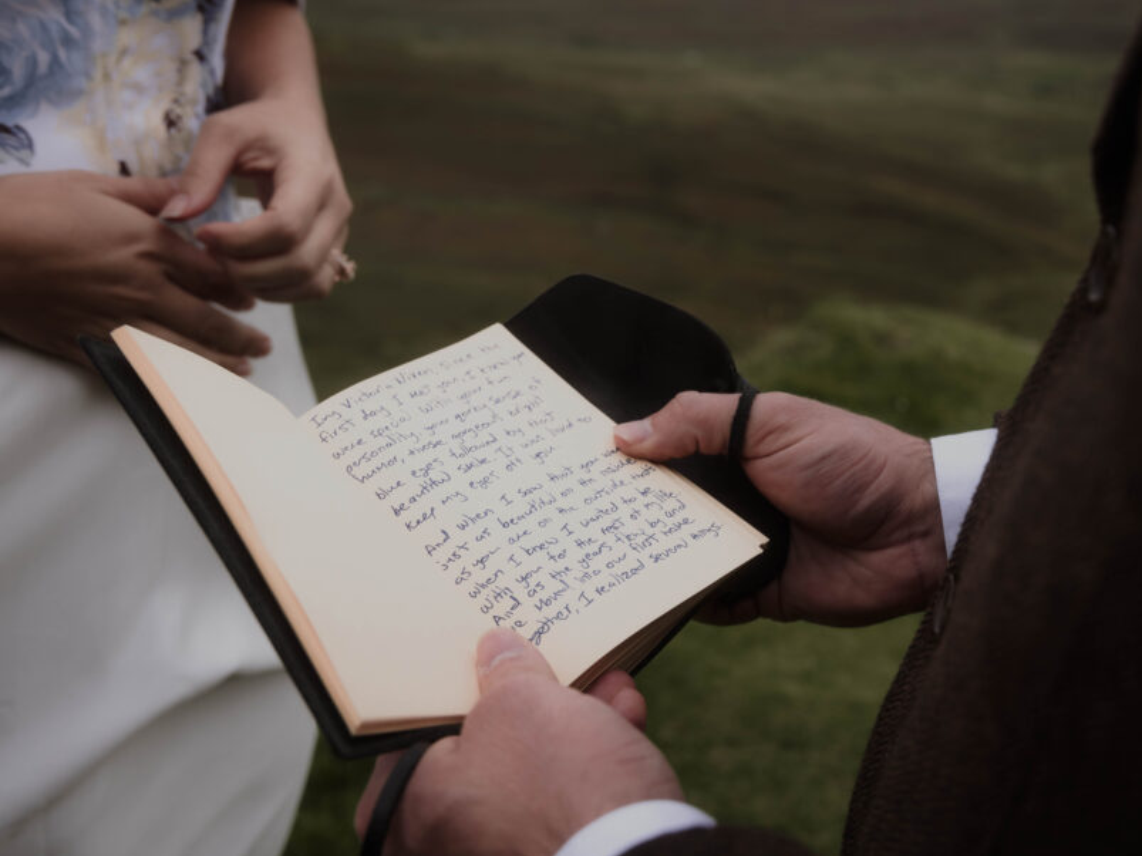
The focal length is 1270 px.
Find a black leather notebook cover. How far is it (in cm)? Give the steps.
Position in the image: (571, 346)
Opposite edges: (209, 538), (734, 374)
Apparent span = sqrt((734 - 209)^2 + (538 - 374)^2) = 550 px
Actual span: about 22.0 cm
Distance = focal length * actual span / apparent span = 1270 * 22.0 / 550 = 50.8 cm
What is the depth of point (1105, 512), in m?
0.318
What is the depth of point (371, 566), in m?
0.412
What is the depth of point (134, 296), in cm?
50.9
